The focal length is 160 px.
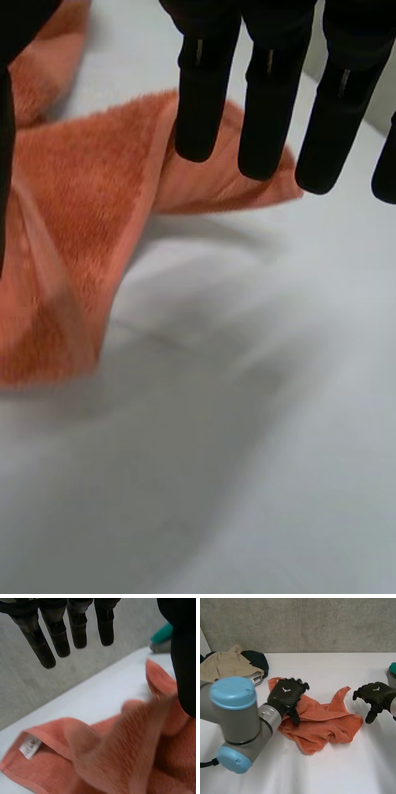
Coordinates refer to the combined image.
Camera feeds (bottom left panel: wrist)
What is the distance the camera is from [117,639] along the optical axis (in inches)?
32.69

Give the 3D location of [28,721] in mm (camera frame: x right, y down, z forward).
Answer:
(-229, 85, 546)

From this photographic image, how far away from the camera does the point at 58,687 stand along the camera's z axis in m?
0.688

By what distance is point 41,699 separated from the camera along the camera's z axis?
2.150 feet

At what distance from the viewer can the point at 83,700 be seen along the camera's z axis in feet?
1.633

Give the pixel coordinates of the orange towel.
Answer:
[141, 752]

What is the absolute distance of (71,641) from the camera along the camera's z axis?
27.38 inches

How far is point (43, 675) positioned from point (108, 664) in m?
0.326

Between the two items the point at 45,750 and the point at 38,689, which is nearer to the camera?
the point at 45,750

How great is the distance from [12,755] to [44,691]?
367 millimetres

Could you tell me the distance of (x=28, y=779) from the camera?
26.0 cm

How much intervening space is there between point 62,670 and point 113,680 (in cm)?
24.6

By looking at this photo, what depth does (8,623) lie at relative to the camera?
574mm

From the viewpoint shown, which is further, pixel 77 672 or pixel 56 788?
pixel 77 672

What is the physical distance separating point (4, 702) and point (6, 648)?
0.616ft

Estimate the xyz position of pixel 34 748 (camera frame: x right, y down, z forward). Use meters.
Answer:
(-0.120, 0.101, 0.313)

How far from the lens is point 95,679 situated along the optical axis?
27.11 inches

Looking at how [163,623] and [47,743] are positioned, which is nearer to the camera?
[47,743]
